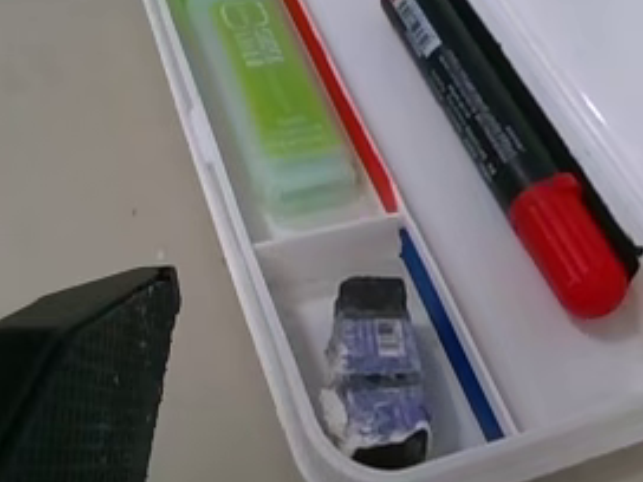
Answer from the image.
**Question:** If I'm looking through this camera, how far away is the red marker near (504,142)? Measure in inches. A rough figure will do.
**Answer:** 9 inches.

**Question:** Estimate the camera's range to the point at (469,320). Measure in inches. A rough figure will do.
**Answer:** 9 inches.

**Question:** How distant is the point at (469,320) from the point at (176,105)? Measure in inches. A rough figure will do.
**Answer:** 4 inches.

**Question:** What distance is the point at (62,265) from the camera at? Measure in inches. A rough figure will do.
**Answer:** 9 inches.

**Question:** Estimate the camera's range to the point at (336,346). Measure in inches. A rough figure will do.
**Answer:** 8 inches.

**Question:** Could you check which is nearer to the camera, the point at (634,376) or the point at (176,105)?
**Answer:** The point at (634,376).

